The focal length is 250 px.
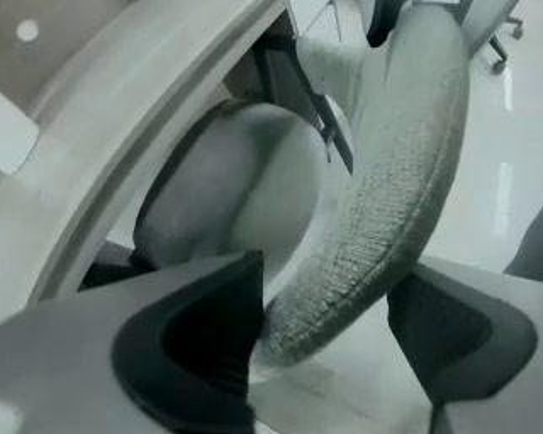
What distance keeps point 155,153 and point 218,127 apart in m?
0.268

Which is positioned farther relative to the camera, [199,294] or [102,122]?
[102,122]

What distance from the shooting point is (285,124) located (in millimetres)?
535

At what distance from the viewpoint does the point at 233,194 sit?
512 millimetres

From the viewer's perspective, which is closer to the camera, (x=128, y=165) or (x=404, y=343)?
(x=404, y=343)

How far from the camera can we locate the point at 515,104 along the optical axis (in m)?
0.731

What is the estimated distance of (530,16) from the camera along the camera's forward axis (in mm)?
749

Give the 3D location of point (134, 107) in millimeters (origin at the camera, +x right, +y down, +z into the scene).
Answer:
(-166, -117, 273)

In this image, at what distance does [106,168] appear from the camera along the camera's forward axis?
25.5 centimetres

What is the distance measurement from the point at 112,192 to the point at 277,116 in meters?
0.371

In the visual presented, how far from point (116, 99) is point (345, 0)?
5.786 ft

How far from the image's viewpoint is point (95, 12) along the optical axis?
1.463ft

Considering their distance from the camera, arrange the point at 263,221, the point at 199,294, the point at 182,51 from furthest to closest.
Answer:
1. the point at 263,221
2. the point at 182,51
3. the point at 199,294

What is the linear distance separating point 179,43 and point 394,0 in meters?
0.300

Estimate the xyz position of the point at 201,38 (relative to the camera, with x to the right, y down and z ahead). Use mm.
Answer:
(-105, -228, 285)

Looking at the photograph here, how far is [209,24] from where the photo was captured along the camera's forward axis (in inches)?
11.55

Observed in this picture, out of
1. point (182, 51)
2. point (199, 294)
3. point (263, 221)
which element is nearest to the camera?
point (199, 294)

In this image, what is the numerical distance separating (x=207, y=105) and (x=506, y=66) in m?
1.400

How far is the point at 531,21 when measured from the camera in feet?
2.432

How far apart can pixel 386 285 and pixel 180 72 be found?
0.306 metres

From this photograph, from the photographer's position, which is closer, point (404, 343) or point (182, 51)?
point (404, 343)

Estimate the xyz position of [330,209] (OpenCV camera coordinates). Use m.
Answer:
(0.207, -0.022, 0.916)

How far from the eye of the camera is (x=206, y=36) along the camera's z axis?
28.2cm
